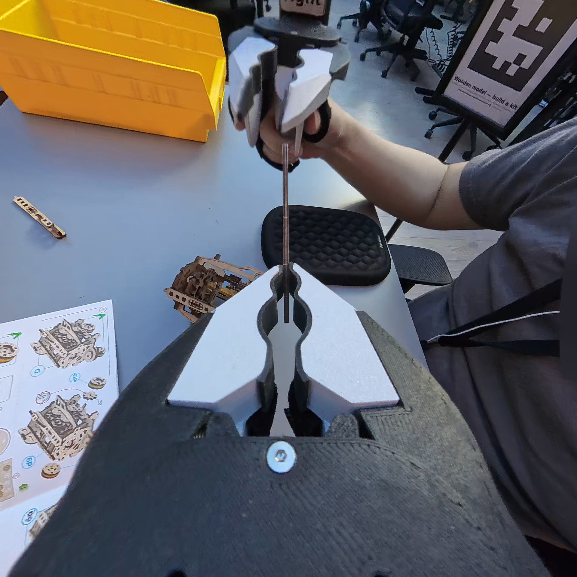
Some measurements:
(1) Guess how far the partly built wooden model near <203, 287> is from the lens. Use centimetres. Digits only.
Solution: 21.8
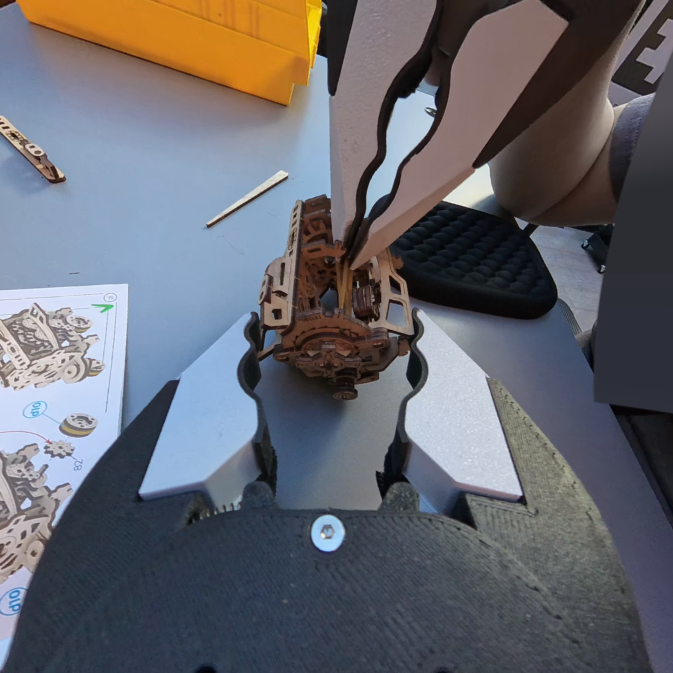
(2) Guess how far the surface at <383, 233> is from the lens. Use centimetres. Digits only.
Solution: 12.5
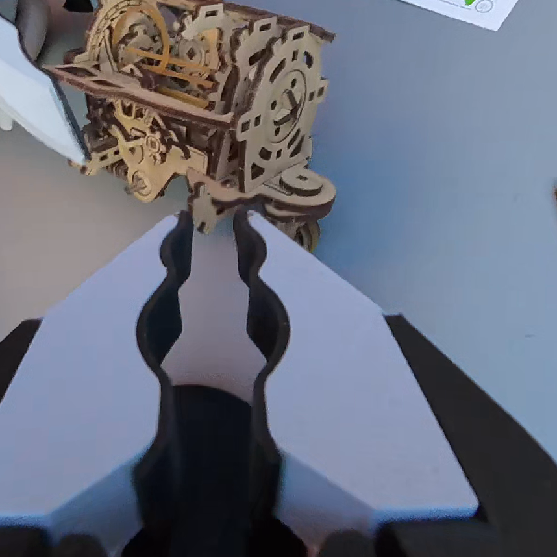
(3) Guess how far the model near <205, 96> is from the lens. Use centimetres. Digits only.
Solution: 15.7
